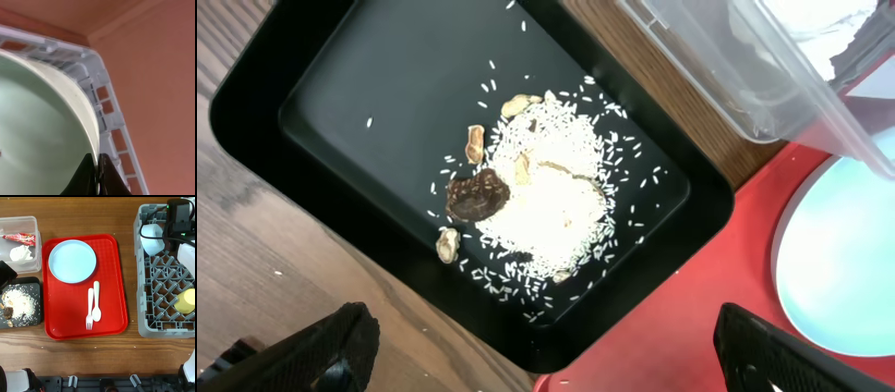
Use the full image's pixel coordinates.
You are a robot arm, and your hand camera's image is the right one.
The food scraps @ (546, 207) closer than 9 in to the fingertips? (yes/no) yes
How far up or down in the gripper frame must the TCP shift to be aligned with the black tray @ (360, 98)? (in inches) up: 1.1 in
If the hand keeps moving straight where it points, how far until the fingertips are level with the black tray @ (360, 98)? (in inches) 6.5 in
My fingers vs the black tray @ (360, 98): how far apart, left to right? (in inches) left: 4.8 in
